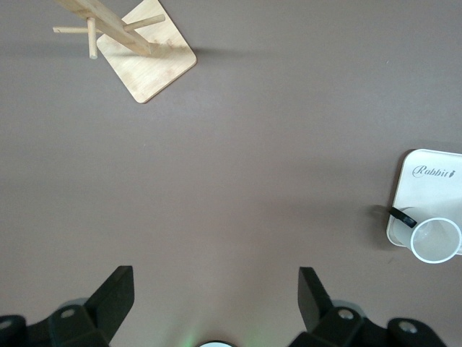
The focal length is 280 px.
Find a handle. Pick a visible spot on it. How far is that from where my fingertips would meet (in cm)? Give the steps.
Where the fingertips would meet: pixel (215, 282), depth: about 16.4 cm
Handle: pixel (395, 212), depth: about 58.7 cm
Forward = object depth - fingertip depth = 58.7 - 16.4 = 42.3 cm
Right of the fingertips: about 35.3 cm
Down from the fingertips: about 1.5 cm
Straight-line distance = sqrt(forward^2 + right^2 + down^2) = sqrt(42.3^2 + 35.3^2 + 1.5^2) = 55.1 cm
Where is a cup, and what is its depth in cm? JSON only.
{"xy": [434, 238], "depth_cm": 62.2}
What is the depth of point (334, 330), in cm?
9.5
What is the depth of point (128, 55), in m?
0.59
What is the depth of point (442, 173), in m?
0.60
